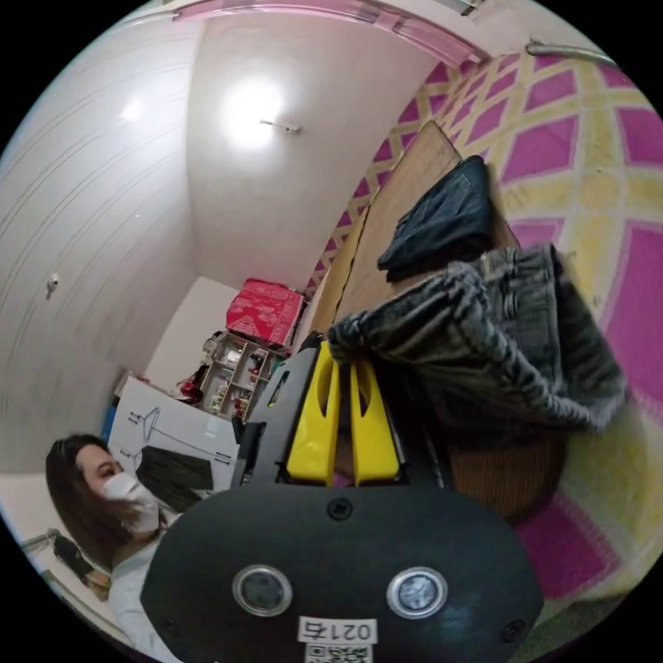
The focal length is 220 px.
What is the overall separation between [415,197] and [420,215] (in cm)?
37.1

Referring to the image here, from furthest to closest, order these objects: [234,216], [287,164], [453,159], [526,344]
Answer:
[234,216]
[287,164]
[453,159]
[526,344]

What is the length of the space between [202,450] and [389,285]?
297.2 centimetres

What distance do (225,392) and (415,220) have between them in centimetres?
340.8

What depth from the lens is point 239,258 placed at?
10.411ft

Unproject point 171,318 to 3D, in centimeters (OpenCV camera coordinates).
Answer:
(-282.4, -26.3, 325.6)

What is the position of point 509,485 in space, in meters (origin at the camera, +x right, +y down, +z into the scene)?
(0.174, 0.151, 0.132)

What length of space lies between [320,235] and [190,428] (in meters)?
2.948

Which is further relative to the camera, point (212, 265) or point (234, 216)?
point (212, 265)

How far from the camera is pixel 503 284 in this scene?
0.665 feet

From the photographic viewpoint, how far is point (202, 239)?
9.486ft

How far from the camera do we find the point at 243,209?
2.334 metres

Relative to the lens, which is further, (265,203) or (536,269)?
(265,203)

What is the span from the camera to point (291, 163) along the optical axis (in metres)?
1.740

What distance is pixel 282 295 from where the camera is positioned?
11.467 feet

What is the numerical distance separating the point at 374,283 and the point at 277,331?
106.00 inches

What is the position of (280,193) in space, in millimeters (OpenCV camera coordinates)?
(-573, -1496, 2078)

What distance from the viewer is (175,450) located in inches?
83.83

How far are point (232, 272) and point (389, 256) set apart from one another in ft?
11.834

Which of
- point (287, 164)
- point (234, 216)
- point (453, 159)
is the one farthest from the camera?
point (234, 216)

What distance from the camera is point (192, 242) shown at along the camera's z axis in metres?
2.937

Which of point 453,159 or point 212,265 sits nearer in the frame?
point 453,159

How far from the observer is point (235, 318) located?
3284 mm
